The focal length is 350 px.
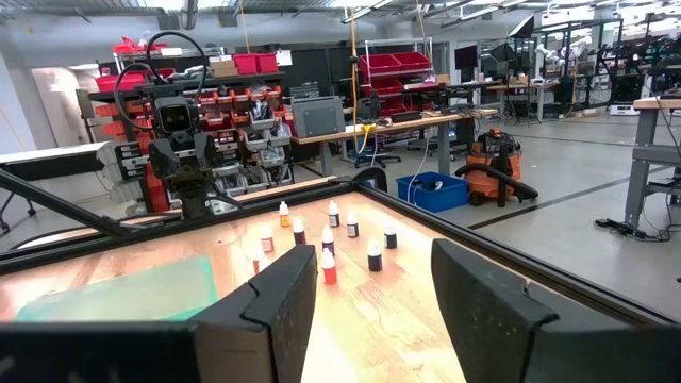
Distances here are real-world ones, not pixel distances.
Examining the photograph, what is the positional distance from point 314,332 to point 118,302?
234 mm

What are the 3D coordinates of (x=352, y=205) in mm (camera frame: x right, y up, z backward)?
(22, -26, -733)

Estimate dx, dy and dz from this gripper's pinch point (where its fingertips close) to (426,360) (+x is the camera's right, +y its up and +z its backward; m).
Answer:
(0.066, -0.134, -0.203)

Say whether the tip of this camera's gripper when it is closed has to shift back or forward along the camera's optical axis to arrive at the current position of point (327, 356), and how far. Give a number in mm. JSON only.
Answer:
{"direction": "forward", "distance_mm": 222}

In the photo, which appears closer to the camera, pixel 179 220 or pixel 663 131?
pixel 179 220

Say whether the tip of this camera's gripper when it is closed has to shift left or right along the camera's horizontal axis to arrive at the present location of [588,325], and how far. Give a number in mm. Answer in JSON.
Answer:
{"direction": "right", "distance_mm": 30}

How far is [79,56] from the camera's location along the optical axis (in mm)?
4514

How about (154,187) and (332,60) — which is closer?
(154,187)

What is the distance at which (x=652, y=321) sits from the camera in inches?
12.22

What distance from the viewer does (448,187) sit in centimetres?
281.3

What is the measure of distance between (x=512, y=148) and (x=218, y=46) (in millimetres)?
4119

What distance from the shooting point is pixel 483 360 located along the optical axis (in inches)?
2.96

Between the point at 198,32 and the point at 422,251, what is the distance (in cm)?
529.1

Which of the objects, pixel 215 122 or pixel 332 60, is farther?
pixel 332 60

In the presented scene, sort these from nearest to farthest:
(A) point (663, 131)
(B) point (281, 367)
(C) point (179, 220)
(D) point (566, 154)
(B) point (281, 367) → (C) point (179, 220) → (A) point (663, 131) → (D) point (566, 154)

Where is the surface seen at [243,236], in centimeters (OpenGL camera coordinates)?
(-18.6, -8.1, -64.2)

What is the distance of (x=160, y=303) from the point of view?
1.347 ft

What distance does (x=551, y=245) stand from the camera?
2125 millimetres

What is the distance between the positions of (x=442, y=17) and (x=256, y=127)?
4140 millimetres

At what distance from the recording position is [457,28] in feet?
17.14

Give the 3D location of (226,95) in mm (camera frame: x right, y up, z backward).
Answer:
(-800, 676, -2353)

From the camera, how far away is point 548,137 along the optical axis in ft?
16.53

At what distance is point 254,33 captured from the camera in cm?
480.0

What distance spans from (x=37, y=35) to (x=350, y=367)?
19.830 feet

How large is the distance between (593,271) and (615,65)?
15.025ft

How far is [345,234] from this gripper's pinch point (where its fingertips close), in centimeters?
50.0

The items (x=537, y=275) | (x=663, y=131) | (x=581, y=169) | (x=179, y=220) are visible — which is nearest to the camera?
(x=537, y=275)
